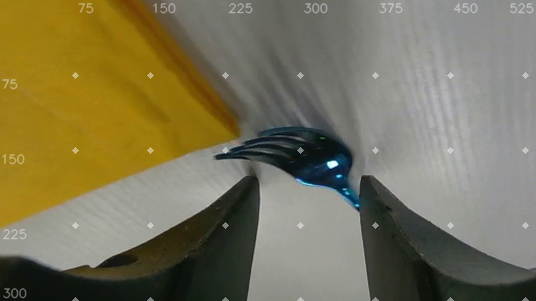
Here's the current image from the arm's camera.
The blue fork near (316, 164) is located 0.5 inches from the end effector's fingertips.
